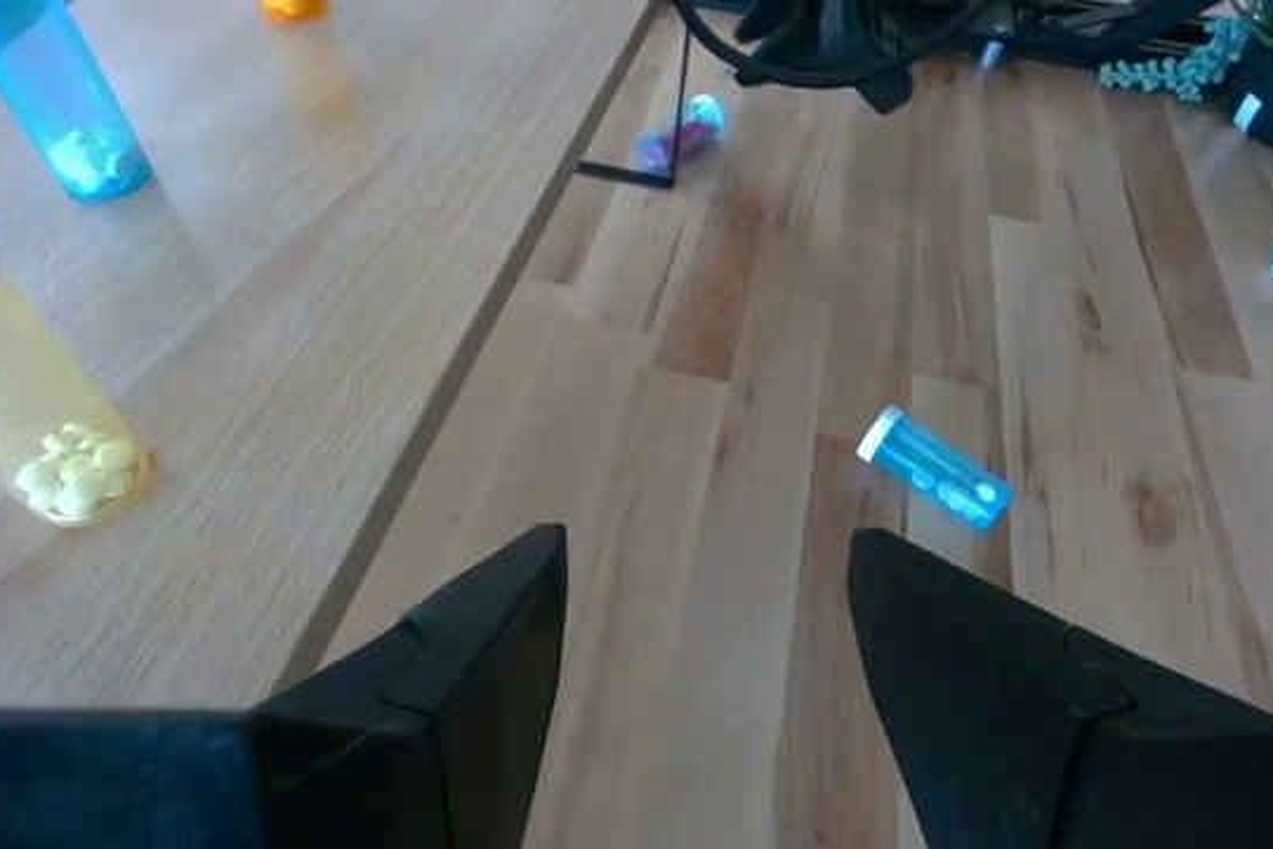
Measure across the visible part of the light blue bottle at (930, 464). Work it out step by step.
Physical size ~ 6.4 cm
Endpoints: (871, 429), (1003, 508)
Apparent size = sqrt((1003 - 871)**2 + (508 - 429)**2) = 154 px
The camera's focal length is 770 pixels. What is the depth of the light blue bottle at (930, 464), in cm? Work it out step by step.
Distance = focal length * physical size / apparent size = 770 * 6.4 / 154 = 32.0 cm
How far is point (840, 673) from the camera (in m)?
0.289
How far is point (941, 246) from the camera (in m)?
0.444
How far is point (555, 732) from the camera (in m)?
0.271
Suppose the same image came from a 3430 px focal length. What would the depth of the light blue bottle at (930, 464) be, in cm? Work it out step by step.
Distance = focal length * physical size / apparent size = 3430 * 6.4 / 154 = 142.5 cm
